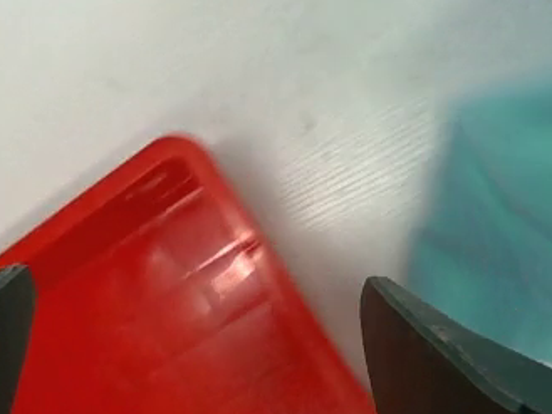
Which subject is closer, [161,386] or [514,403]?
[514,403]

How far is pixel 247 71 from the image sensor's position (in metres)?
0.42

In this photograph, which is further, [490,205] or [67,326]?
[67,326]

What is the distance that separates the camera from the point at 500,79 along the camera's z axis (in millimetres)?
390

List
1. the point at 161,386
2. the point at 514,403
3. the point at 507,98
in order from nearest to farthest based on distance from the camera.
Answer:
the point at 514,403
the point at 507,98
the point at 161,386

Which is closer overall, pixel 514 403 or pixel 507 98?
pixel 514 403

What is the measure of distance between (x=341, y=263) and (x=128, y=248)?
0.14 m

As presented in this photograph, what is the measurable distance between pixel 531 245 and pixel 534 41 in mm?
116

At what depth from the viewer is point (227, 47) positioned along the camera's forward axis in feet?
1.37

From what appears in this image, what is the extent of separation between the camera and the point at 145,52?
16.83 inches

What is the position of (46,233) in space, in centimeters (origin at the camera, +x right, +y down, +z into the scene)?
(-12.7, 1.5, 35.4)

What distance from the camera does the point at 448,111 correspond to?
1.296ft

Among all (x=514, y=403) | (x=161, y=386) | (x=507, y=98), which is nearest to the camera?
(x=514, y=403)

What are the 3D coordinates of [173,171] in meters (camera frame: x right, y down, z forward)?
(-0.056, -0.019, 0.357)

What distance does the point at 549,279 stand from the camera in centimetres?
38.5

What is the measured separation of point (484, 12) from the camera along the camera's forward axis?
0.39 meters

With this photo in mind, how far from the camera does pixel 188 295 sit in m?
0.42

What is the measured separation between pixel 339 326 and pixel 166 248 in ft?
0.39

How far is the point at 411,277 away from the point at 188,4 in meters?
0.22

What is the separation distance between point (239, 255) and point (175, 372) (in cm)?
8.7

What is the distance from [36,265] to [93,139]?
0.331 feet

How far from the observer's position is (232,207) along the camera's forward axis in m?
0.34

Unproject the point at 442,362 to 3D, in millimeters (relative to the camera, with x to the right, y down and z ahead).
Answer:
(23, 22, 96)
